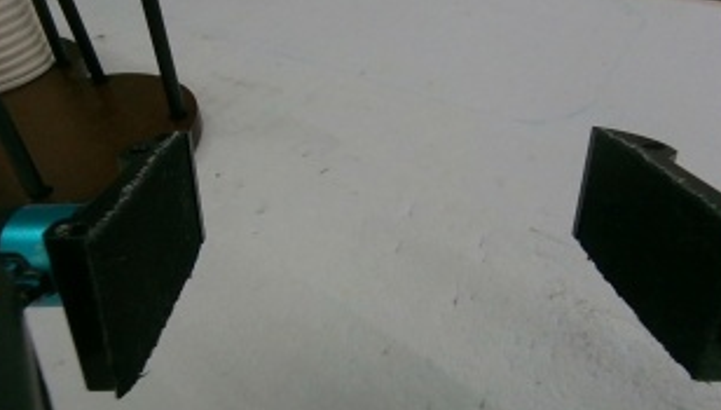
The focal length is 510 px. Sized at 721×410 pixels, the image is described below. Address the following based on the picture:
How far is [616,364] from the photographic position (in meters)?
0.140

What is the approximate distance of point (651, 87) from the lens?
249 millimetres

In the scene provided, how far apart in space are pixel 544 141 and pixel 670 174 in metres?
0.144

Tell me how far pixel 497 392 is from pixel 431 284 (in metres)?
0.039

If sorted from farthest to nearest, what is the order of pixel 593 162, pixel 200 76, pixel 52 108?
1. pixel 200 76
2. pixel 52 108
3. pixel 593 162

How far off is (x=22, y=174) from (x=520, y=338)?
0.175 m

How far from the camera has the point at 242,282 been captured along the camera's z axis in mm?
167

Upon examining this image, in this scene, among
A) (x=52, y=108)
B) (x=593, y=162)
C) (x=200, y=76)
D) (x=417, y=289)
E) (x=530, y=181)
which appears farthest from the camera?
(x=200, y=76)

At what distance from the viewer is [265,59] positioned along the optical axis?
0.959ft

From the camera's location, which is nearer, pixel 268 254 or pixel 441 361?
pixel 441 361

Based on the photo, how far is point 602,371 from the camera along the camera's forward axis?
139mm

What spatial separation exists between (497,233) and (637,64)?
159 mm

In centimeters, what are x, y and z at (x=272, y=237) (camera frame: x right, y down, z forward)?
(-3.1, 1.2, 18.2)

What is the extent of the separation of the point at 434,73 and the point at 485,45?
0.154 ft

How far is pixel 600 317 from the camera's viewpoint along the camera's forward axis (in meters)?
0.152

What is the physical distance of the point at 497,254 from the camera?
17.2cm

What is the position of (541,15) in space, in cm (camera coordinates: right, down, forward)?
(11.6, -12.2, 32.4)

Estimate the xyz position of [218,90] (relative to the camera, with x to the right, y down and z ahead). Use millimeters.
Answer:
(-75, -61, 267)

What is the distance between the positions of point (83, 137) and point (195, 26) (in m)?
0.149

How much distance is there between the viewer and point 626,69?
265 millimetres

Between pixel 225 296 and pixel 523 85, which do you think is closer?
pixel 225 296

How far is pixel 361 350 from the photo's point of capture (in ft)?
0.480

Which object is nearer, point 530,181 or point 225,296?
point 225,296
